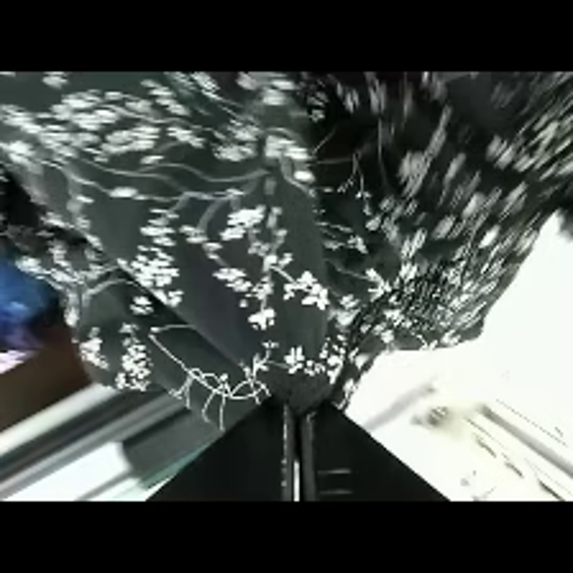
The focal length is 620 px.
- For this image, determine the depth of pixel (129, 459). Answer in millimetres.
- 434 mm
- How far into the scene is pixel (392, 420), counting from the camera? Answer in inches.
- 19.3 in
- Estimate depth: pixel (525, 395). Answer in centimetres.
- 51.8 cm
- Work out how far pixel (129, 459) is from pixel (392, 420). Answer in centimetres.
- 20.7 cm
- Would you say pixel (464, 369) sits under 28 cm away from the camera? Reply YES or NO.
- NO
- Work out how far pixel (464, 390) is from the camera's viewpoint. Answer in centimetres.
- 50.3 cm
